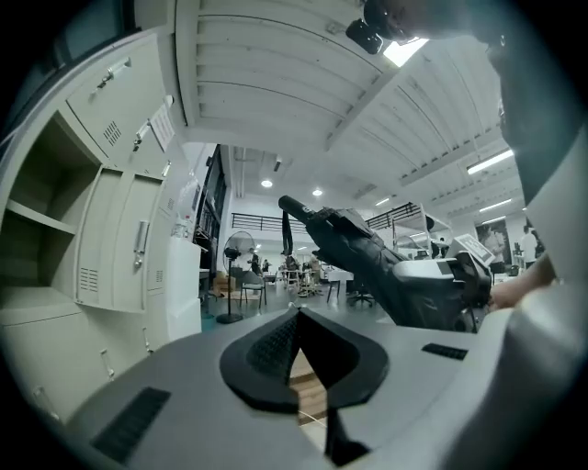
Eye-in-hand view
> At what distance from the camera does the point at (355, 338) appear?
about 0.06 metres
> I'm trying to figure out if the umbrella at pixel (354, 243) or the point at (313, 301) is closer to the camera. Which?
the umbrella at pixel (354, 243)
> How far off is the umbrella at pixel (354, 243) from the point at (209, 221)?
about 4.64 metres
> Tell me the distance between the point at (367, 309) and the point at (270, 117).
about 3.55 metres
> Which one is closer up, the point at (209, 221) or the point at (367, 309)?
the point at (367, 309)
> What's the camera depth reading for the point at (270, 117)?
about 1.42 metres
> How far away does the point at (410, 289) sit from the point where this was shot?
about 0.13 metres
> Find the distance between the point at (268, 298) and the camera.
about 3.15 metres
